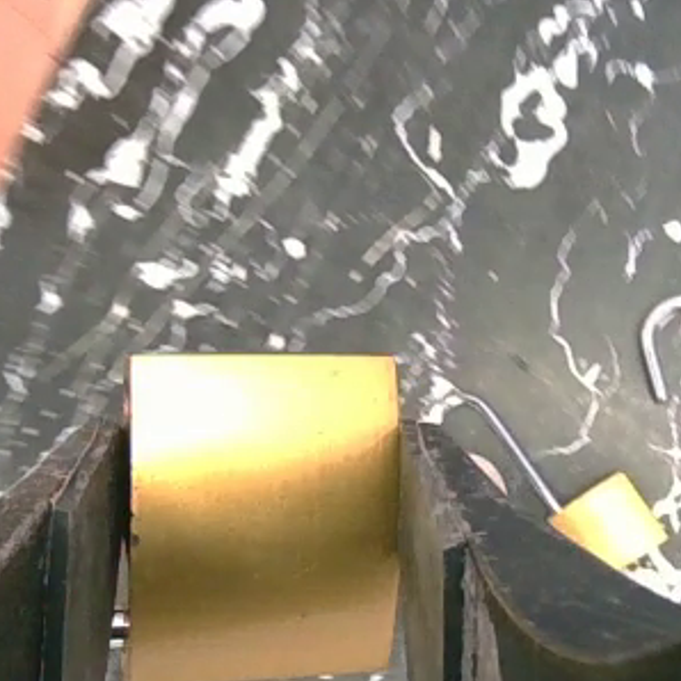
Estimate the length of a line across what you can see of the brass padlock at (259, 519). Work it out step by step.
Physical span ≈ 4.8 cm
Edges: (258, 678), (262, 354)
Span in the image = √((262 - 258)² + (678 - 354)²) = 324 px
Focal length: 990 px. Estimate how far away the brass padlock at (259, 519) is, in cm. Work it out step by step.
Distance = focal length · physical span / span in the image = 990 · 4.8 / 324 = 14.7 cm
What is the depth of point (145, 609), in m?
0.14
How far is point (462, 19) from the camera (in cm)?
37.4
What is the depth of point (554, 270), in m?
0.35
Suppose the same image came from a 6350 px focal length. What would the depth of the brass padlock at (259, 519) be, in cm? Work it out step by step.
Distance = focal length · physical span / span in the image = 6350 · 4.8 / 324 = 94.1 cm
